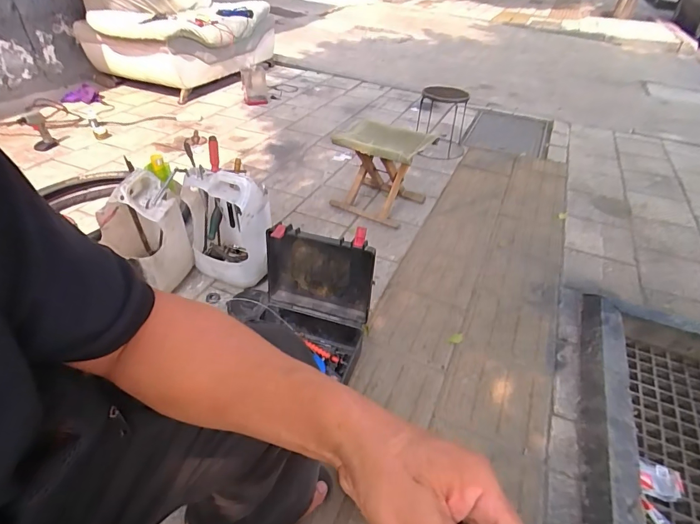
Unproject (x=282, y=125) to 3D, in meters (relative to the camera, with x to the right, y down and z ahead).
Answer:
(-0.374, -0.762, 2.219)

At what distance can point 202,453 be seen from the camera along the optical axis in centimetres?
36.9

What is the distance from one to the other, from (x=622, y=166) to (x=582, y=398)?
4.594 ft

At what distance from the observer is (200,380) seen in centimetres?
31.2

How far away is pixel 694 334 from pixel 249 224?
4.102 feet

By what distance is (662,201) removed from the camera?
1.653m

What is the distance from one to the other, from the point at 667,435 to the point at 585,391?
20.0cm

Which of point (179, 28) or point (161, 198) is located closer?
point (161, 198)

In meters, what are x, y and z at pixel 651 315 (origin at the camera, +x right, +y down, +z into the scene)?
(0.847, 0.152, 1.116)

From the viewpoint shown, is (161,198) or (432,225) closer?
(161,198)

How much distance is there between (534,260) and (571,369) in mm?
450

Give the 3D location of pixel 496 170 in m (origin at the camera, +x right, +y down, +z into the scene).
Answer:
(0.688, -0.428, 1.860)

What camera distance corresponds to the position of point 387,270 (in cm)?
131.4

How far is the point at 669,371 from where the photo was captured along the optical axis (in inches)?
42.07

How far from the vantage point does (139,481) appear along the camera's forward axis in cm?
35.9

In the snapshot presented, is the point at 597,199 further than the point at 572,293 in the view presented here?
Yes

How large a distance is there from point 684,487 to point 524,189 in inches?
48.03

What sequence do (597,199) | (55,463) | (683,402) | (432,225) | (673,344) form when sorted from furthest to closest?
1. (597,199)
2. (432,225)
3. (673,344)
4. (683,402)
5. (55,463)

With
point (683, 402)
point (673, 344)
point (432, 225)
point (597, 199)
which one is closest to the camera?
point (683, 402)

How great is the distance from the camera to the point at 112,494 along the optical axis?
353mm

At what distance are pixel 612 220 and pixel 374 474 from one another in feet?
5.541

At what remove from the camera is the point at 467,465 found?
0.248m

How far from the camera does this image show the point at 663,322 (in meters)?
1.102
